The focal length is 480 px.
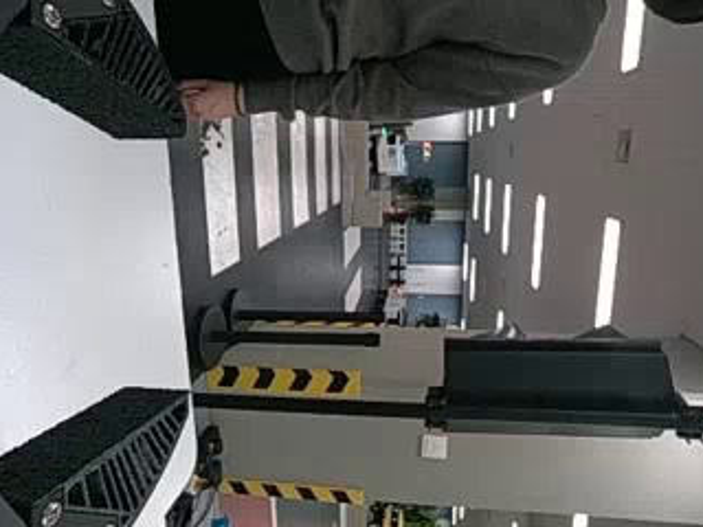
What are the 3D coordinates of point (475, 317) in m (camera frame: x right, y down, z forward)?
(3.103, 1.345, 11.860)

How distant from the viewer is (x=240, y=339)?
2.420 m

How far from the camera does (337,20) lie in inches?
26.95

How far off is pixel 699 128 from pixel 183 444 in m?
3.206

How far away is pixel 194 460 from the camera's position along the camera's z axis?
0.714 metres

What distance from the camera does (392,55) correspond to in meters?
0.774

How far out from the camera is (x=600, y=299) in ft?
13.232

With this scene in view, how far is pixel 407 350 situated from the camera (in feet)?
8.843

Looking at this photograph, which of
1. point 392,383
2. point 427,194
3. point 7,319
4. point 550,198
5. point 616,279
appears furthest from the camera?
point 427,194

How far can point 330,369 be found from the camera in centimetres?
243.5

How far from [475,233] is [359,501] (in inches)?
403.94

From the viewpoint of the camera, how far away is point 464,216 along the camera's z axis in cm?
1401.7

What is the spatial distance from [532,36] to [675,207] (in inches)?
112.94

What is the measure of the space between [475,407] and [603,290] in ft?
10.069

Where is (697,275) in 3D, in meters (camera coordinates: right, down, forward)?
(2.008, 0.070, 2.698)

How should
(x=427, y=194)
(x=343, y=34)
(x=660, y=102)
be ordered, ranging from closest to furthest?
(x=343, y=34), (x=660, y=102), (x=427, y=194)

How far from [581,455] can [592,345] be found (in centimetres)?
106.4

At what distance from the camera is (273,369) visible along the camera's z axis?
8.045 feet

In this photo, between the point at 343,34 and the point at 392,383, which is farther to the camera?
the point at 392,383

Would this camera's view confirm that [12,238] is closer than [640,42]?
Yes

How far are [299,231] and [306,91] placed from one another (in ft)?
11.675

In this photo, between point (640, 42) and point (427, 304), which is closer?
point (640, 42)

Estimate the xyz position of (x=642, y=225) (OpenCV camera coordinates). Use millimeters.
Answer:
(2105, -279, 3377)
